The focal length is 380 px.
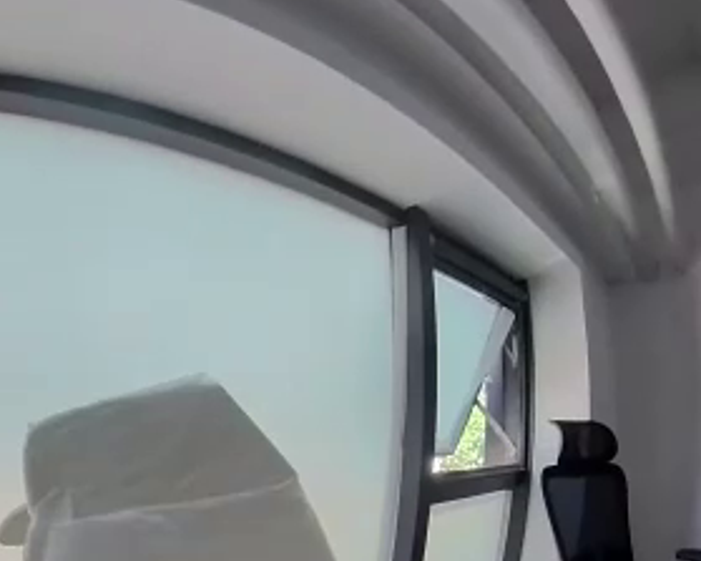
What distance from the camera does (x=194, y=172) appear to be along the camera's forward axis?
3.009 feet

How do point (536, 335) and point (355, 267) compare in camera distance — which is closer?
point (355, 267)

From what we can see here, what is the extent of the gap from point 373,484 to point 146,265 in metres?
0.887

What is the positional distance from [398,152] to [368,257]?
0.344 metres

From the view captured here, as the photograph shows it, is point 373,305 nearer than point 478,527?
Yes

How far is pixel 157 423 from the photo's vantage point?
8.2cm

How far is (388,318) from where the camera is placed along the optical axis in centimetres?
128.3

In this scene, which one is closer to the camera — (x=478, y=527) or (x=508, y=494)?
(x=478, y=527)

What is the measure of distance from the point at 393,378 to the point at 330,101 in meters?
0.788

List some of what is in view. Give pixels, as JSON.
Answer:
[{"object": "big window", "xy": [66, 328]}, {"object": "black chair", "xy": [589, 504]}]

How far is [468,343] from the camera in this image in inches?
71.74

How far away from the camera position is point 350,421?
1056mm

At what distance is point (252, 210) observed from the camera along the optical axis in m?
1.009

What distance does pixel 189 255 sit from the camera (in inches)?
32.99

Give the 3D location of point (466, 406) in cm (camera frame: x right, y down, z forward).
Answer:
(57.6, 56.5, 185.8)

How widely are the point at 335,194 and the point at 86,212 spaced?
695mm

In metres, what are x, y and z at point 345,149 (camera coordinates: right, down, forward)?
(-0.002, -0.341, 1.059)

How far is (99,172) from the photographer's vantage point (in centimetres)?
73.7
